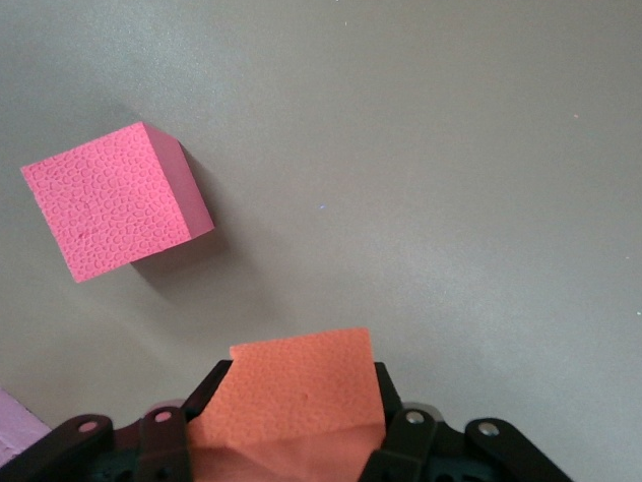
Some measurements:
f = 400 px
How far is the point at 404,209 away from the hot-pink foam cube at 114,200? Roughly is fine. Spell it out.
seventeen centimetres
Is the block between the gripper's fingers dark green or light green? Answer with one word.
Orange
what depth is the point at 8,274 at
Roughly is fine. Spell it out.
twenty-five centimetres
Compare the depth of the orange foam cube at 297,387 and the hot-pink foam cube at 114,200. Which is farther?
the hot-pink foam cube
depth of the point at 396,275
Roughly is fine. Spell it out.
twenty-six centimetres
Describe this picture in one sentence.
A black gripper has an orange foam block between its fingers above a plain grey surface, with a pink foam cube nearby and part of a light purple object in the lower left corner.
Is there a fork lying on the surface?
No, there is no fork in view.
